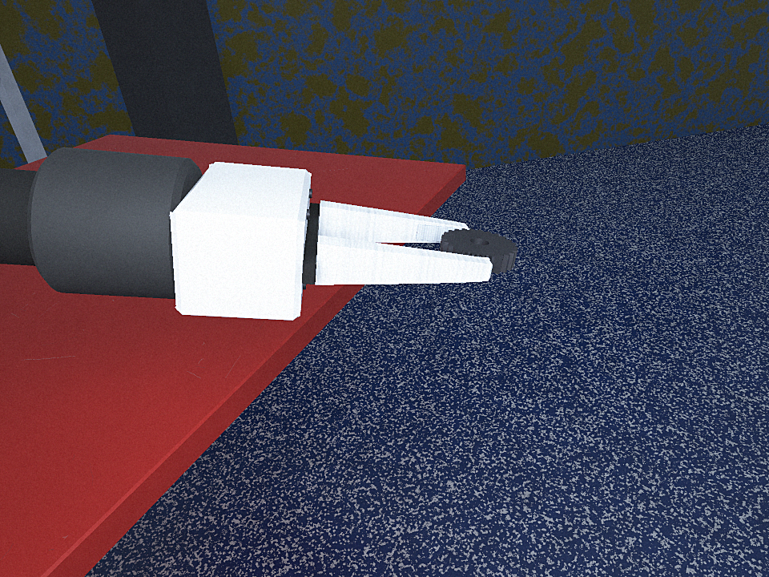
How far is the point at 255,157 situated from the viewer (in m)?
1.056

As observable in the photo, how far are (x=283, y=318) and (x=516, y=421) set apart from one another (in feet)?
4.158

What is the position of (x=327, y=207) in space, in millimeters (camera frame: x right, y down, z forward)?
(-31, -44, 295)

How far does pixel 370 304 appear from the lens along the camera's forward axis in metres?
1.934

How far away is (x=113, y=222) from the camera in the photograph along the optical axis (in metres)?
0.233

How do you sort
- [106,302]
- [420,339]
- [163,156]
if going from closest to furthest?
[163,156], [106,302], [420,339]

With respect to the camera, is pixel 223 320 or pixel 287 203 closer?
pixel 287 203

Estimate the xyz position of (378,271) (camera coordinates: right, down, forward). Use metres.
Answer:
(-0.003, -0.008, 0.255)

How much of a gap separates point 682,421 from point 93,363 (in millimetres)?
1351

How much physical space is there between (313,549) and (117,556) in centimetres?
42.8

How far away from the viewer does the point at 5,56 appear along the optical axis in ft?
7.549

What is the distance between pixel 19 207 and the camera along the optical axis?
0.788 ft

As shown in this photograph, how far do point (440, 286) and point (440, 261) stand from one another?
1.748 meters

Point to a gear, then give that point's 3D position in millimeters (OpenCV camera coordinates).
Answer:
(481, 247), at (50, -21, 280)

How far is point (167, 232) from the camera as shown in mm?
236

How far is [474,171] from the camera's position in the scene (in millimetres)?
2969

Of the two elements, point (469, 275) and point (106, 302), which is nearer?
point (469, 275)

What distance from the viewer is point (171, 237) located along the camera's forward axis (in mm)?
238
